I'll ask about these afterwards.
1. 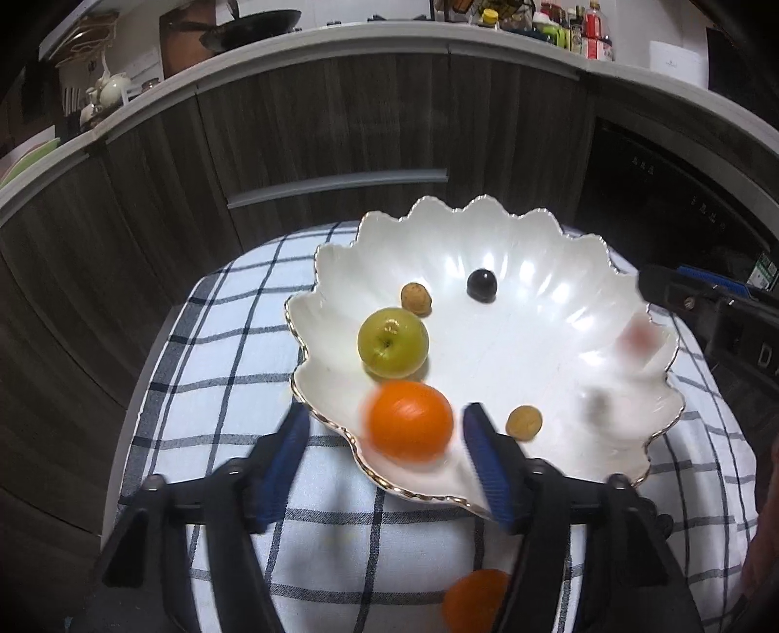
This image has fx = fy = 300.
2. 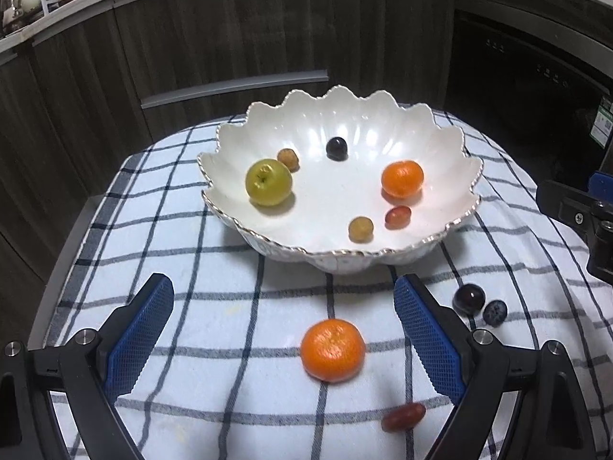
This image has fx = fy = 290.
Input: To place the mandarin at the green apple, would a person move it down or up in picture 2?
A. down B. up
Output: B
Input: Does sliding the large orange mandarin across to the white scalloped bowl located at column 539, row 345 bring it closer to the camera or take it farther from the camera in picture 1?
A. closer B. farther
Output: B
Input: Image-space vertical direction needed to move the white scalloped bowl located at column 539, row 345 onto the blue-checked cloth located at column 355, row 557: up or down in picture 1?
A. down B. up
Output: A
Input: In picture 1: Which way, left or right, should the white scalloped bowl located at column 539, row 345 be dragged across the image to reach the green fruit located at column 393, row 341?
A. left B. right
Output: A
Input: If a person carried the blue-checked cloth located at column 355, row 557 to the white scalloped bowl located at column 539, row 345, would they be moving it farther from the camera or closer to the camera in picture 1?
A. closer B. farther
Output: B
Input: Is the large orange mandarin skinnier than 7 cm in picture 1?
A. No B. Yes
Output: B
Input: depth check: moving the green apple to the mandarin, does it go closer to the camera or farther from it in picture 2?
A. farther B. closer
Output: B
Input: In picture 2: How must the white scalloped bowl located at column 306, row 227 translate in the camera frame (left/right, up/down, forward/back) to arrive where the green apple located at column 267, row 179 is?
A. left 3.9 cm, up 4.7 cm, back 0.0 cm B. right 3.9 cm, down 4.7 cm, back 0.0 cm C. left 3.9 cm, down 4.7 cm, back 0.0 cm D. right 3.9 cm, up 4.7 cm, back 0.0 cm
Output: A
